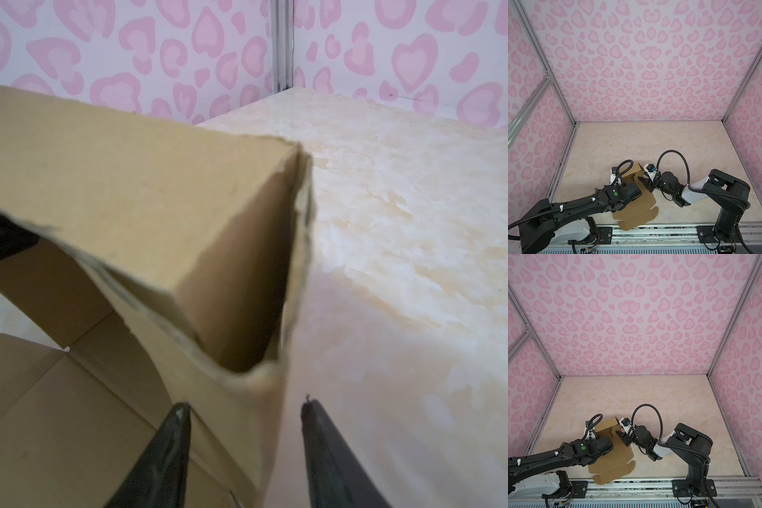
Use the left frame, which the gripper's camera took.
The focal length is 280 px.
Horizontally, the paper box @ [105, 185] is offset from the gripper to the left.
